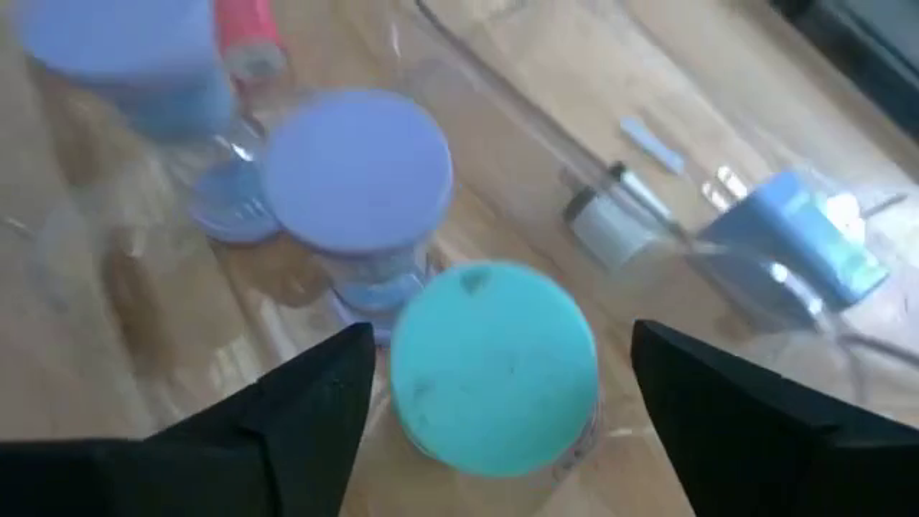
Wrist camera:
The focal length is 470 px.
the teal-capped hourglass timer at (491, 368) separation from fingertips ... 2 cm
